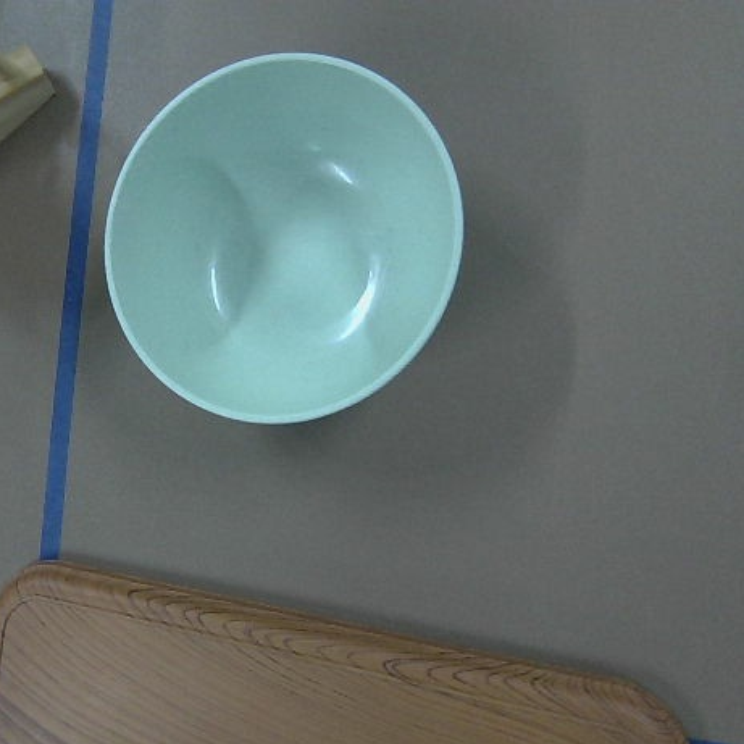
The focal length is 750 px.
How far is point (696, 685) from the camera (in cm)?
28.1
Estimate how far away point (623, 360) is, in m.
0.293
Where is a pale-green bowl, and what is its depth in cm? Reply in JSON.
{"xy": [286, 225], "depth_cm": 32.5}
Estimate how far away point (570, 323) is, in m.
0.299
